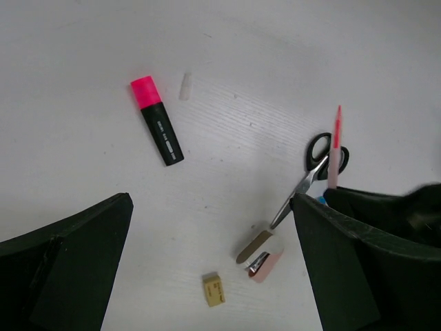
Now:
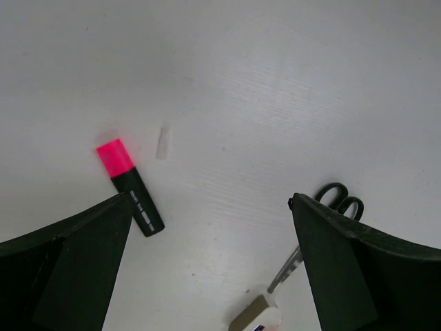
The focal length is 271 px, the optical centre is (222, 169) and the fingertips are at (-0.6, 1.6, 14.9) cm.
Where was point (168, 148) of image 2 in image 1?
[189, 91]
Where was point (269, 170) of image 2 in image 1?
[271, 118]
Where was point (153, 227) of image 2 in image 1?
[175, 156]
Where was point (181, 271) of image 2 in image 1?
[195, 203]
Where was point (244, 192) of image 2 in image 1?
[251, 136]
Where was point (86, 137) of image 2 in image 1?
[122, 72]
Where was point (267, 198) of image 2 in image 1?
[270, 142]
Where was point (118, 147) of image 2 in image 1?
[148, 83]
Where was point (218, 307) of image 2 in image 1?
[226, 240]
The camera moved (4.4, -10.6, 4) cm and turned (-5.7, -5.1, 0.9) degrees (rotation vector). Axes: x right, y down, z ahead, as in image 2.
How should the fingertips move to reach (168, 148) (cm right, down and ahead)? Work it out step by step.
In image 1: (189, 91)
Lens distortion: small
Without the rotation = (189, 91) rotated by (5.7, 5.1, -0.9) degrees = (211, 62)
Shift in y = 62 − 148 = -86 px
Pixels from centre = 62 − 169 = -107 px
Depth = (focal length × move down − pixels from centre × move ahead) / shift = (271 × (-10.6) − (-107) × 4) / (-86) = (-2872.6 − (-428)) / (-86) = -2444.6 / (-86) = 28.4 cm
Right of the camera = (x − centre x) × depth / focal length = (168 − 222) × 28.4 / 271 = -5.7 cm
Down from the camera = (y − centre y) × depth / focal length = (148 − 169) × 28.4 / 271 = -2.2 cm
From the fingertips = (right, down, depth) − fingertips = (-5.7, -2.2, 28.4) − (-0.6, 1.6, 14.9) = (-5.1, -3.8, 13.5) cm
Is that point where the fingertips would close? no
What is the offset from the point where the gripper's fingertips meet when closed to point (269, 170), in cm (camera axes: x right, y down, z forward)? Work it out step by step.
In image 1: (271, 118)
Lens distortion: small
Without the rotation = (271, 118) rotated by (5.7, 5.1, -0.9) degrees = (297, 87)
Shift in y = 87 − 170 = -83 px
Pixels from centre = 87 − 169 = -82 px
Depth = (focal length × move down − pixels from centre × move ahead) / shift = (271 × (-10.6) − (-82) × 4) / (-83) = (-2872.6 − (-328)) / (-83) = -2544.6 / (-83) = 30.7 cm
Right of the camera = (x − centre x) × depth / focal length = (269 − 222) × 30.7 / 271 = 5.3 cm
Down from the camera = (y − centre y) × depth / focal length = (170 − 169) × 30.7 / 271 = 0.1 cm
From the fingertips = (right, down, depth) − fingertips = (5.3, 0.1, 30.7) − (-0.6, 1.6, 14.9) = (5.9, -1.5, 15.8) cm
Is that point where the fingertips would close? no
